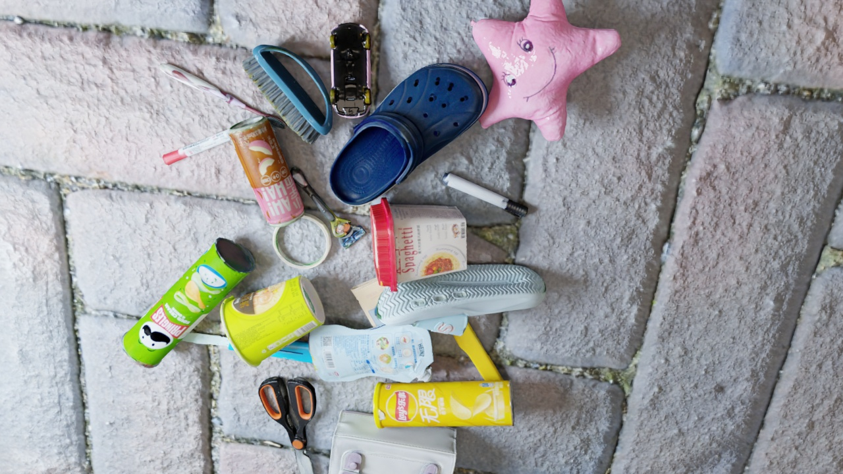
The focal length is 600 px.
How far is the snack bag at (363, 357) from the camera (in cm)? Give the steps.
Opposite edges: (310, 353), (433, 353)
Real span across the line of sight ≈ 18.8 cm
Span in the image = 433 − 310 = 123 px
Depth = focal length × real span ÷ span in the image = 600 × 18.8 ÷ 123 = 91.7 cm
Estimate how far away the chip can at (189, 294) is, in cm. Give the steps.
Opposite edges: (131, 357), (243, 246)
Real span across the line of sight ≈ 23.8 cm
Span in the image = √((243 − 131)² + (357 − 246)²) = 158 px
Depth = focal length × real span ÷ span in the image = 600 × 23.8 ÷ 158 = 90.4 cm
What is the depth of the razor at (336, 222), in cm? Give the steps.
Opposite edges: (293, 167), (356, 241)
Real span across the line of sight ≈ 14.1 cm
Span in the image = √((356 − 293)² + (241 − 167)²) = 97 px
Depth = focal length × real span ÷ span in the image = 600 × 14.1 ÷ 97 = 87.2 cm
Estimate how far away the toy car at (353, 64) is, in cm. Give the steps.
Opposite edges: (350, 22), (350, 118)
Real span across the line of sight ≈ 12.7 cm
Span in the image = 118 − 22 = 96 px
Depth = focal length × real span ÷ span in the image = 600 × 12.7 ÷ 96 = 79.4 cm
